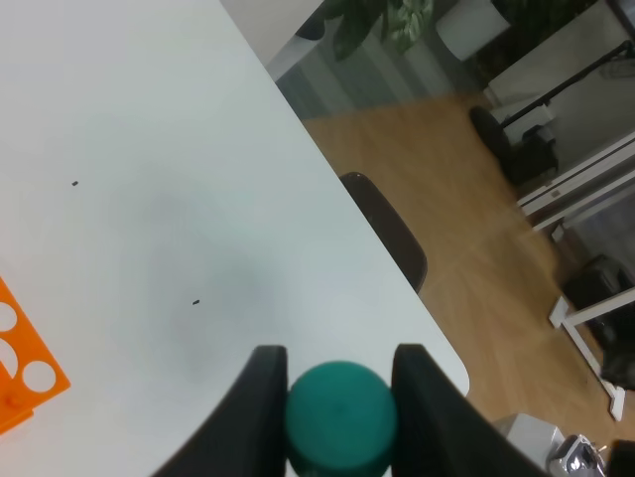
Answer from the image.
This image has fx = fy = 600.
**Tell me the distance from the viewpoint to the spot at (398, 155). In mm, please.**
2696

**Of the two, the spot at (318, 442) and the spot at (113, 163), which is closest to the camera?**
spot at (318, 442)

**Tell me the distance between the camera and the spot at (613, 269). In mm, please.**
3677

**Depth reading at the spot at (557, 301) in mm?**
3137

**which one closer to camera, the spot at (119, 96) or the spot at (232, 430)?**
spot at (232, 430)

